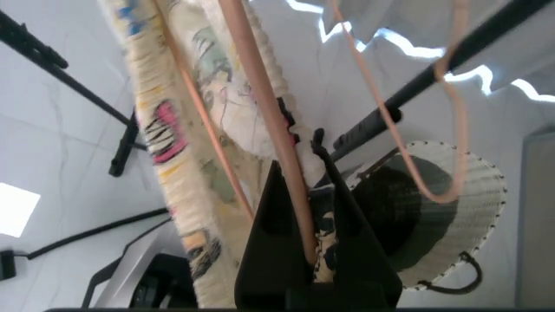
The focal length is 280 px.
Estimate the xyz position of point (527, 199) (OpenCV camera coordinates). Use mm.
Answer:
(1058, 187, 1155)

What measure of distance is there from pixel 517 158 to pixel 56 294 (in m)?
1.895

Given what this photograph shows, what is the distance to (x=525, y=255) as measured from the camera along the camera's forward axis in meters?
1.101

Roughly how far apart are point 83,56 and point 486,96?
68.06 inches

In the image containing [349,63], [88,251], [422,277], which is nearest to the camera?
[422,277]

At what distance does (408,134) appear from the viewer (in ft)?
3.875

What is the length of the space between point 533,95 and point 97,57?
189.5 cm

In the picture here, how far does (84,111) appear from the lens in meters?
1.089

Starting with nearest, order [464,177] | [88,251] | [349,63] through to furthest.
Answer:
[464,177] < [88,251] < [349,63]

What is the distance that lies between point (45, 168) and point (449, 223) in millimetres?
1407

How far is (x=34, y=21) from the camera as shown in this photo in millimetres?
1134

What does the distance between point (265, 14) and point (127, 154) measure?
81.3cm

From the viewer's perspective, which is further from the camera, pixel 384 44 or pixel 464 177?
pixel 384 44

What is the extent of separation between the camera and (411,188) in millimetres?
1011

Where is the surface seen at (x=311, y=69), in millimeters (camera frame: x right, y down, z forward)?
(155, -363, 1190)

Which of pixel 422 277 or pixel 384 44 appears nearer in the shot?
pixel 422 277

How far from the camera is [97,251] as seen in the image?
1.004 m

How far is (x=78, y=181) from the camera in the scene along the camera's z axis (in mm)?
1045

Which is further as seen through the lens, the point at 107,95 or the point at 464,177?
the point at 107,95

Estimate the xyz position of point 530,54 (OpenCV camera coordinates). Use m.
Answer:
(0.911, -0.361, 0.985)

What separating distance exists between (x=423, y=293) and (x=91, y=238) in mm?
1270

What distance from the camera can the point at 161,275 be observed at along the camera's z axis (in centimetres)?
81.3

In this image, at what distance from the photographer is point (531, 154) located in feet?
3.932
